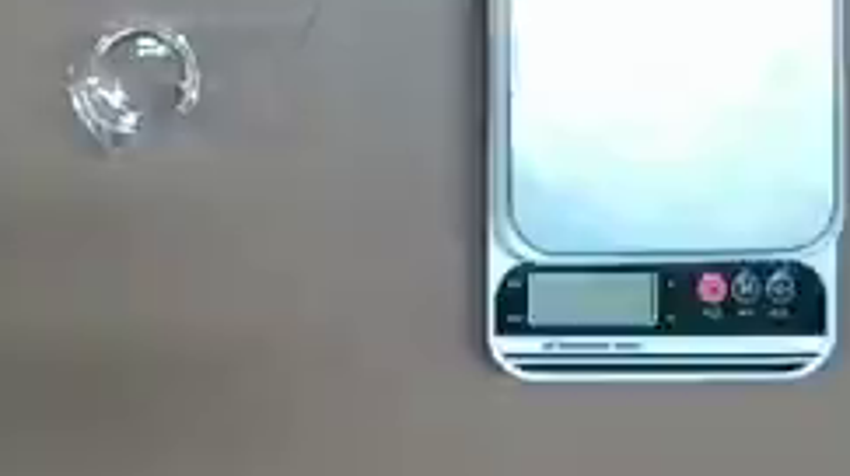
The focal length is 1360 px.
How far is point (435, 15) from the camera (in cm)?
57.9
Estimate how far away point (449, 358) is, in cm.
58.2
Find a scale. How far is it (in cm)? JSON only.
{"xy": [659, 26], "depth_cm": 55.1}
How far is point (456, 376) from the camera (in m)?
0.582
